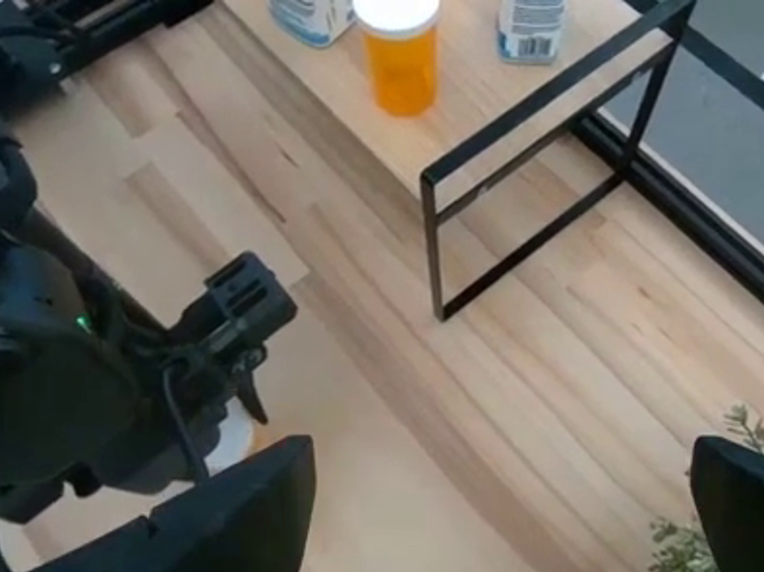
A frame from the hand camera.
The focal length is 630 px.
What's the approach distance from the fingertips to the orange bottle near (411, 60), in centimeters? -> 26.8 cm
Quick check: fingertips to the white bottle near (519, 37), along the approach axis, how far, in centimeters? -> 31.8 cm
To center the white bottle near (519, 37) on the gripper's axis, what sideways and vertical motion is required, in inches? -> 1.1 in right, 3.9 in up
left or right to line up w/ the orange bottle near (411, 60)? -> Left
